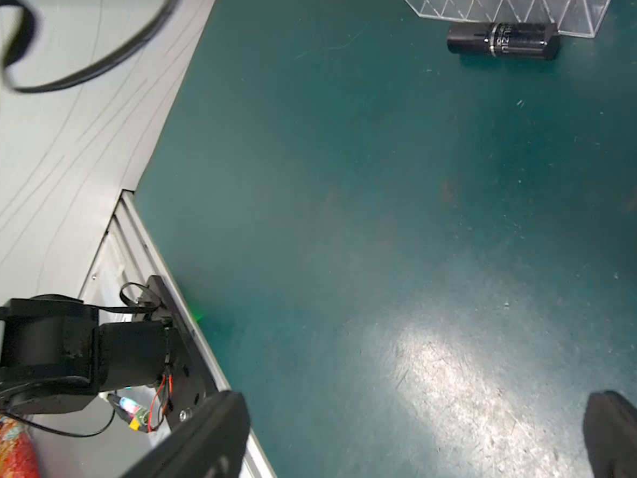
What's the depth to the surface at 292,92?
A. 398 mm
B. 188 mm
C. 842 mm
A
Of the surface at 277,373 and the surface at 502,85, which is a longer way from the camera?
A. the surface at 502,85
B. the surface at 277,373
B
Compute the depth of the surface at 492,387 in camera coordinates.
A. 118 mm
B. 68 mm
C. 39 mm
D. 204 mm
D
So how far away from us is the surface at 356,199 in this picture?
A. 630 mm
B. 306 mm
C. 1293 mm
B
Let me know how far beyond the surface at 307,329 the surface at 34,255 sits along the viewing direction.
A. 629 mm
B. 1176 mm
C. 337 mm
C
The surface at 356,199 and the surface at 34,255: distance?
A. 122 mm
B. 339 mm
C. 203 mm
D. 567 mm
D
